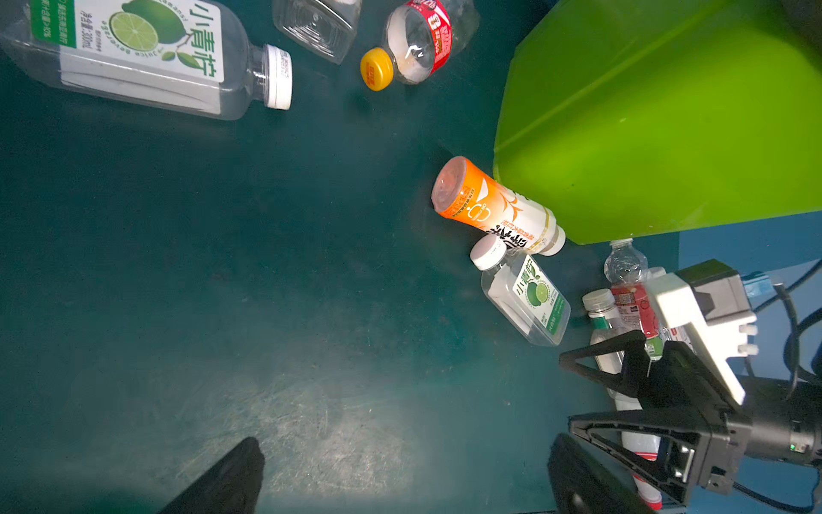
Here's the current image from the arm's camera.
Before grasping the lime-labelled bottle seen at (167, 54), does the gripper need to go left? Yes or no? yes
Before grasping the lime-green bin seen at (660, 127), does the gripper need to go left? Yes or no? no
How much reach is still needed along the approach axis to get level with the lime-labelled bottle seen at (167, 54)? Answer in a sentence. The fingertips would draw even with the lime-labelled bottle seen at (167, 54) after a forward move of 171 millimeters.
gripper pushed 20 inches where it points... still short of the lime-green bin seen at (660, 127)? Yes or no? no
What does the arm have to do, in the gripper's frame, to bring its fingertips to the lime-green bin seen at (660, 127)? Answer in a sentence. Using the gripper's own axes, the move from the fingertips to the lime-green bin seen at (660, 127) is 225 millimeters right, 85 millimeters up and 215 millimeters forward.
